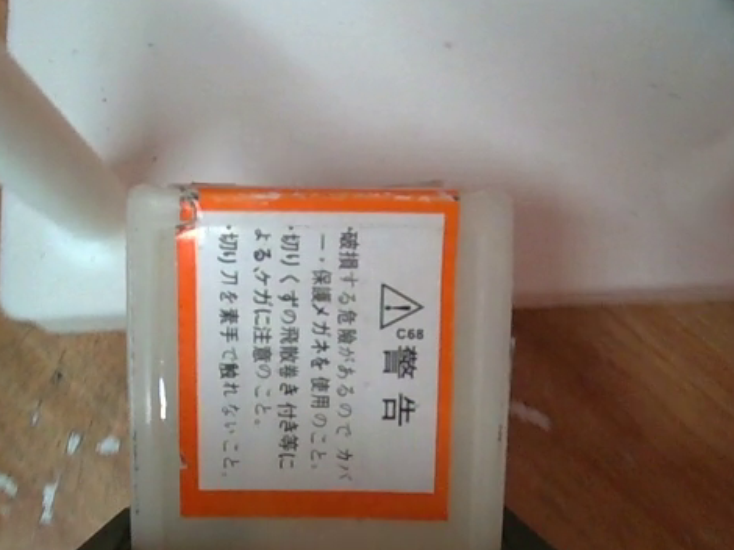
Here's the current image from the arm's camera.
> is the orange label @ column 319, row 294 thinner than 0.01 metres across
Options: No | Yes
No
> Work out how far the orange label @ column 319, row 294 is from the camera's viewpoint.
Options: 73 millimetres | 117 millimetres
73 millimetres
